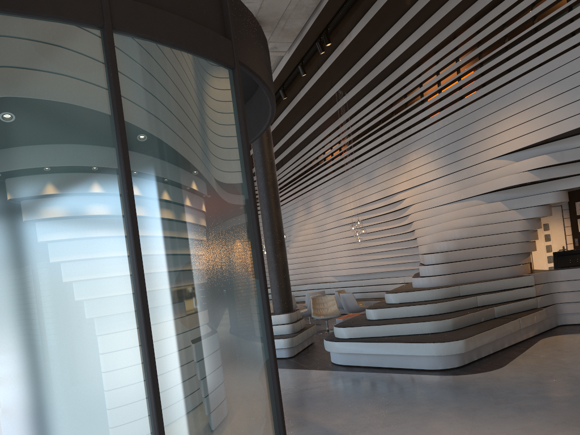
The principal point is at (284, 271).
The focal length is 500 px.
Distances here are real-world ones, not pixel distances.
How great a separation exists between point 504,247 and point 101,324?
25.2 ft

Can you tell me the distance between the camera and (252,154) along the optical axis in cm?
1813

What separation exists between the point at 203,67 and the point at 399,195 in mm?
9746

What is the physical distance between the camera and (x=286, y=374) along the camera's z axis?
23.4ft

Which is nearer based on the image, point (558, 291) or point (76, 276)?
point (76, 276)

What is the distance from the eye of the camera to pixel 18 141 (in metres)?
1.53

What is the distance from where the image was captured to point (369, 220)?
13.0m

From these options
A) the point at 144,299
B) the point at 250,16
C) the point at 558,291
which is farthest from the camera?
the point at 558,291

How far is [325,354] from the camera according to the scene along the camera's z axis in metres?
8.35

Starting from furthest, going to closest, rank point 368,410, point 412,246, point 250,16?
point 412,246
point 368,410
point 250,16

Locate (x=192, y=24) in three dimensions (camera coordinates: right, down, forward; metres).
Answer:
(-0.36, -0.97, 1.95)

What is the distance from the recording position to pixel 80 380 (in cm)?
158

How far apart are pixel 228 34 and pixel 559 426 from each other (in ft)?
12.2

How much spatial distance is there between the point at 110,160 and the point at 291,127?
46.8 feet

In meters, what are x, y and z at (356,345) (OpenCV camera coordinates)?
(1.00, 1.03, 6.91)

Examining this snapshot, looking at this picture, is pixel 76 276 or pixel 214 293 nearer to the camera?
pixel 76 276

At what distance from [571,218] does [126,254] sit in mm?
10923

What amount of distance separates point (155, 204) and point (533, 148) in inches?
297

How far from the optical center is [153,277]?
68.6 inches

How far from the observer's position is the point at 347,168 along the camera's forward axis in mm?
13523

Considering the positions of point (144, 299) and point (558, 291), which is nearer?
point (144, 299)

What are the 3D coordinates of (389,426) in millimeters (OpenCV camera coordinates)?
(932, 1367, 4398)

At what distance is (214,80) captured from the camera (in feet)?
6.72
